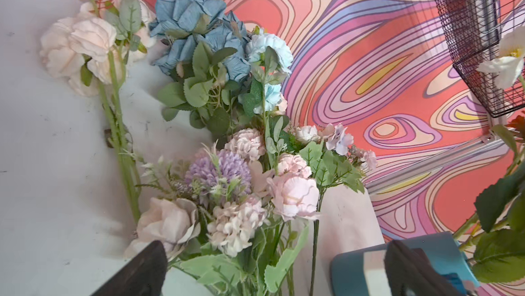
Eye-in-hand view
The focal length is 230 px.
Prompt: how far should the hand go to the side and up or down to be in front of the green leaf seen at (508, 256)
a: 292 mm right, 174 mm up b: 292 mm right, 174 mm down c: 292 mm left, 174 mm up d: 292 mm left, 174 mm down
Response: b

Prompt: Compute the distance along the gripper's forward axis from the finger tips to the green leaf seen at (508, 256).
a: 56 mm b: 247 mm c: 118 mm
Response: c

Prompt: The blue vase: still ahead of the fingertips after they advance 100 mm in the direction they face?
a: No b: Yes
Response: b

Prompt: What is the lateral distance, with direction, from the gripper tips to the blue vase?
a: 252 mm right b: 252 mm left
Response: a

